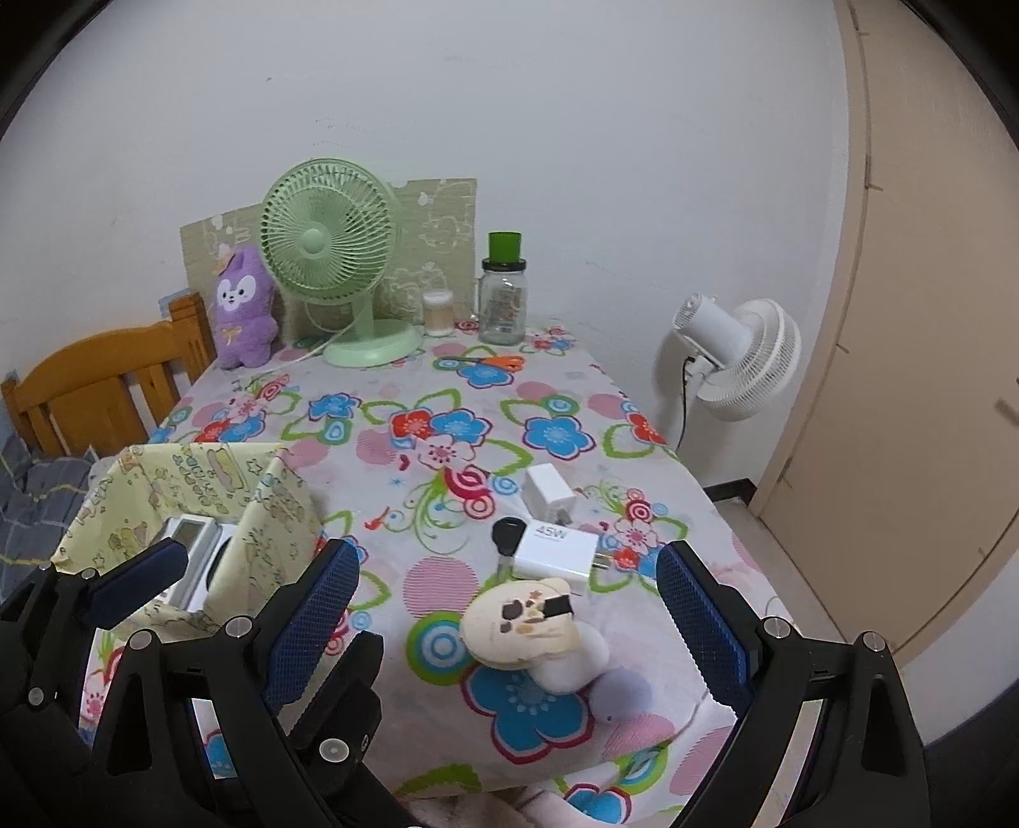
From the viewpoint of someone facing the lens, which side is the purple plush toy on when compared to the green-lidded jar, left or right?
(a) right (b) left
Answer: a
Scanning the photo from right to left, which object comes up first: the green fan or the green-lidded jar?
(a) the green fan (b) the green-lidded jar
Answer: b
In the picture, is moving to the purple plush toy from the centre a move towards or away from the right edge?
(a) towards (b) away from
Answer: b
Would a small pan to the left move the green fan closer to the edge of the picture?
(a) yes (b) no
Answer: b
